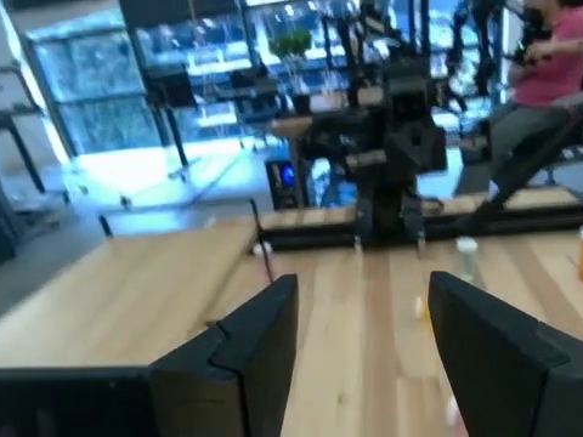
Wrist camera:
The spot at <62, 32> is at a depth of 4.3 meters.
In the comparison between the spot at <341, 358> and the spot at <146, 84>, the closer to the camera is the spot at <341, 358>.
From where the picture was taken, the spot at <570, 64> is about 1.6 meters away.
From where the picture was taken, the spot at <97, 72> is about 4.4 meters away.
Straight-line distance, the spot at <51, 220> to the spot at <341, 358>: 4.0 meters.
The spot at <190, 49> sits 4.0 meters from the camera.
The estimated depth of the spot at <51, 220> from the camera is 3.8 meters.
